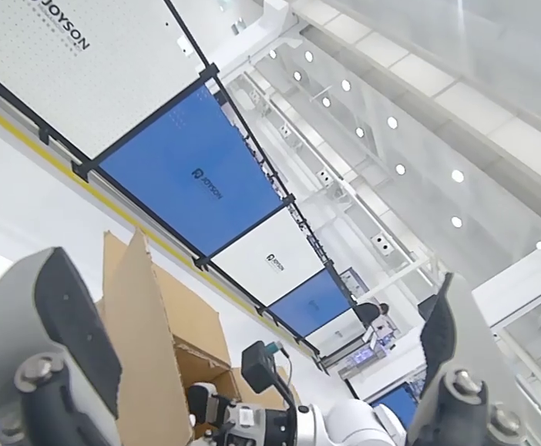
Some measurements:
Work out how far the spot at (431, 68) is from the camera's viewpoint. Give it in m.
7.77 m
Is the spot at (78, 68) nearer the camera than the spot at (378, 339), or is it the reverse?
the spot at (78, 68)
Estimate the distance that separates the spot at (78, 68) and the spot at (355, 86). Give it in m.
7.58 m
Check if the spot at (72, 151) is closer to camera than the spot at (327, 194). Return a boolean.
true
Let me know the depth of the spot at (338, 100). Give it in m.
9.07 m
